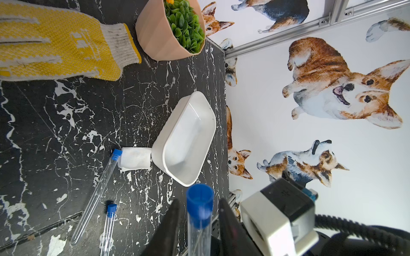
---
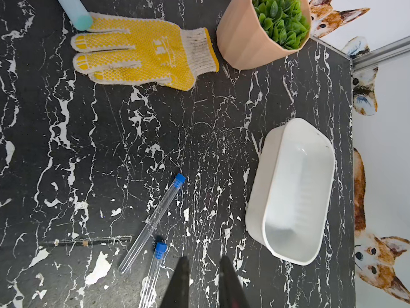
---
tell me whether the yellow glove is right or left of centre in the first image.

Left.

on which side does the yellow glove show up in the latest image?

Left.

